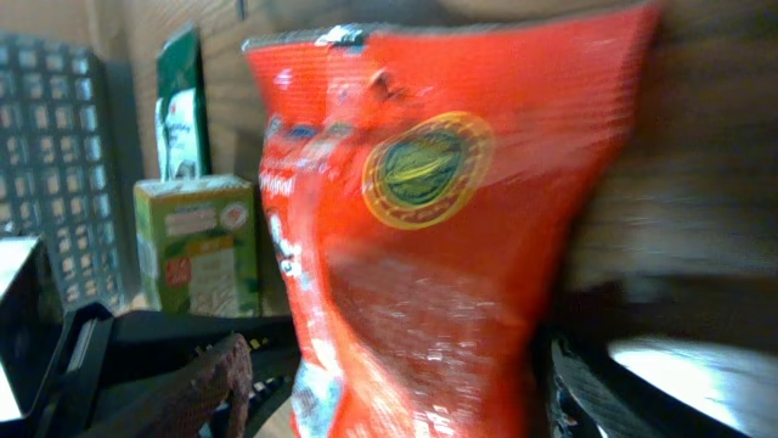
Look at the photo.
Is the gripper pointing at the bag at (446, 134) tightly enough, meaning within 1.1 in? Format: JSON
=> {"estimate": false}
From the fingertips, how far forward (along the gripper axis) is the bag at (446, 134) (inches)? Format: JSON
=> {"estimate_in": 0.9}
